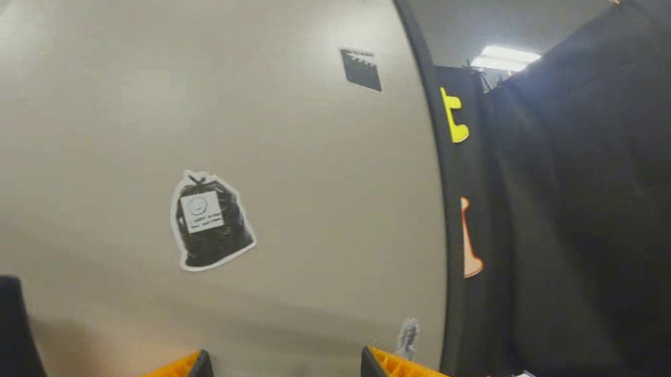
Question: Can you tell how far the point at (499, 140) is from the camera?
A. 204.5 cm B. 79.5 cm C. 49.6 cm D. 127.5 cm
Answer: D

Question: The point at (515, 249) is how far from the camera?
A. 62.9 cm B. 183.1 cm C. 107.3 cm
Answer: C

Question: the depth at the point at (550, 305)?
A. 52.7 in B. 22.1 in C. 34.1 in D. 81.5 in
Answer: C

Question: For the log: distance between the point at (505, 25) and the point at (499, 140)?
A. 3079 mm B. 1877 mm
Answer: B

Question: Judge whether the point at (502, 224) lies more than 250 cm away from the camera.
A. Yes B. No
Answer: B

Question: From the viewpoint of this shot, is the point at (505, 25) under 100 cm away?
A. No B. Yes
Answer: A

